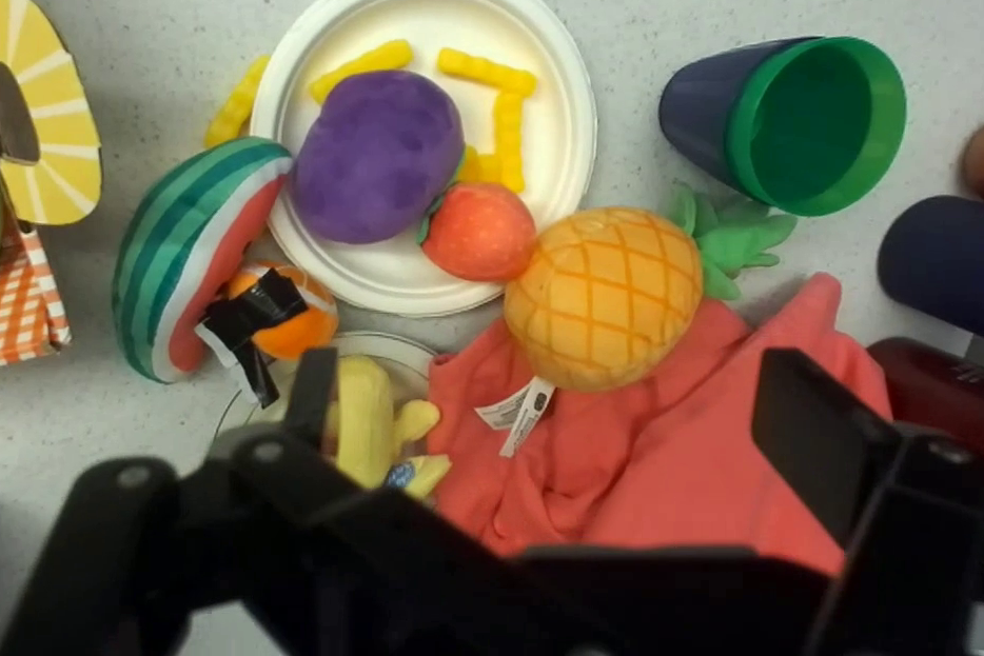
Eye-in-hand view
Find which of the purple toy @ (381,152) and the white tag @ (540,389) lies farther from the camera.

Probably the white tag.

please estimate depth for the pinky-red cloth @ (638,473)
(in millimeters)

Estimated at 404 millimeters.

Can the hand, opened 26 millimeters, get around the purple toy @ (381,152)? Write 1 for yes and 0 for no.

0

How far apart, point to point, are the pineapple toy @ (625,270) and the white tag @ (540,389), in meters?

Just about 0.076 meters.

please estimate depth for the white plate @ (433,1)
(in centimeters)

Depth: 36.4 centimeters.

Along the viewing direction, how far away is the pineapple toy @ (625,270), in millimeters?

350 millimeters from the camera.

